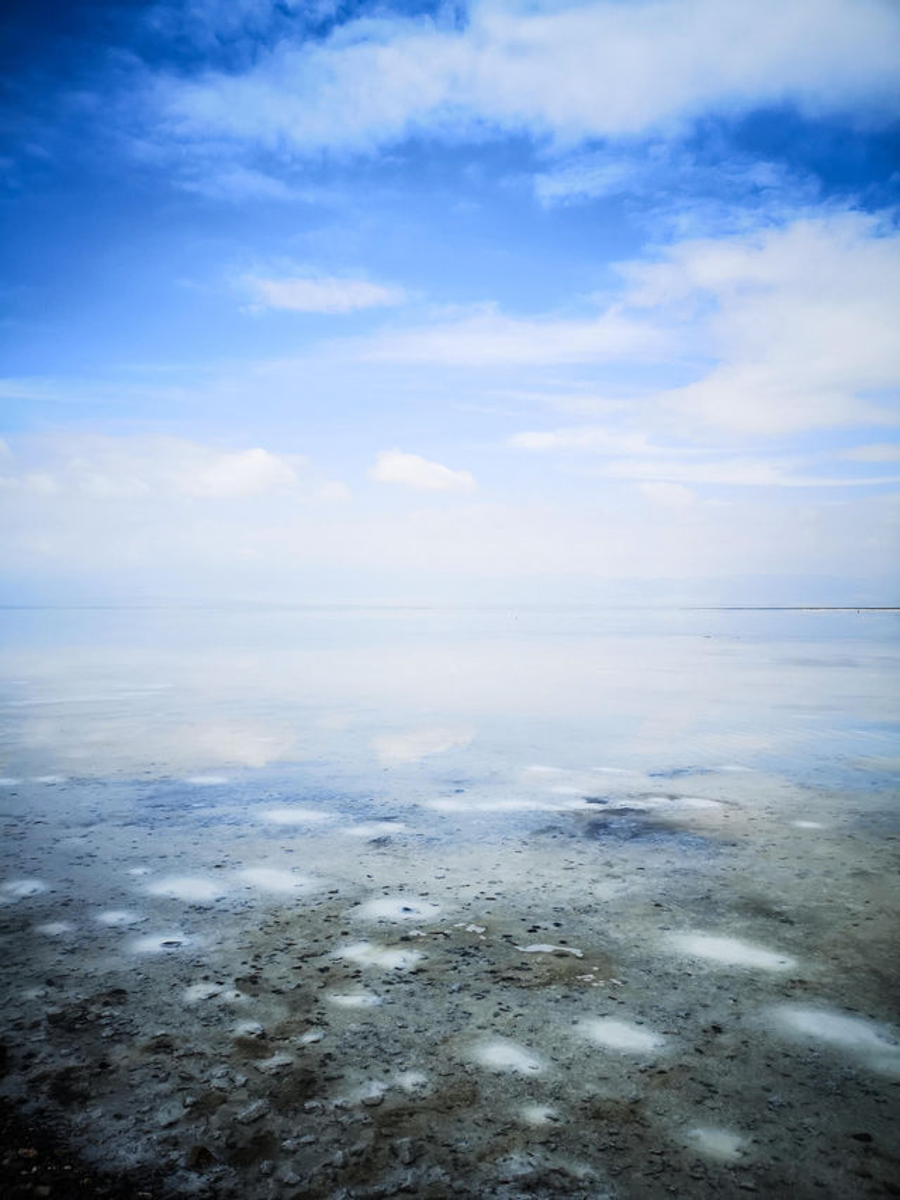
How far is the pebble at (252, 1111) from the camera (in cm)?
232.4
